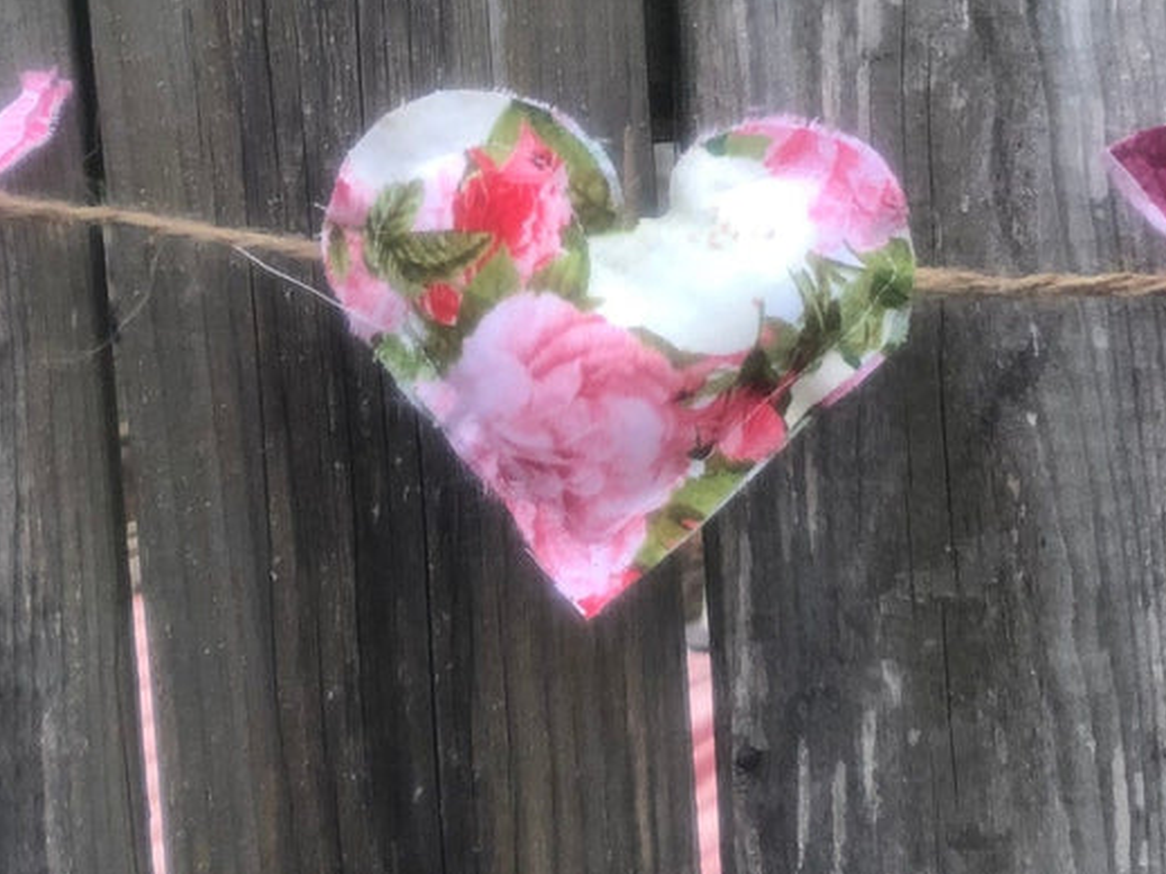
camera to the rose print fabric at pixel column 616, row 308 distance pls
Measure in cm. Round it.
47 centimetres
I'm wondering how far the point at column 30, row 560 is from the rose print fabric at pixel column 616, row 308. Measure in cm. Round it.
17 centimetres
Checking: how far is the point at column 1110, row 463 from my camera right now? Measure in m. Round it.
0.51 metres
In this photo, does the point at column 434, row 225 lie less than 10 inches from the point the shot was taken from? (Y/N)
N
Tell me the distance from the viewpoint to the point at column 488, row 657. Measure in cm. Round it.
53 centimetres
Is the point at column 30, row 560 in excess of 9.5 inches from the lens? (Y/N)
Y
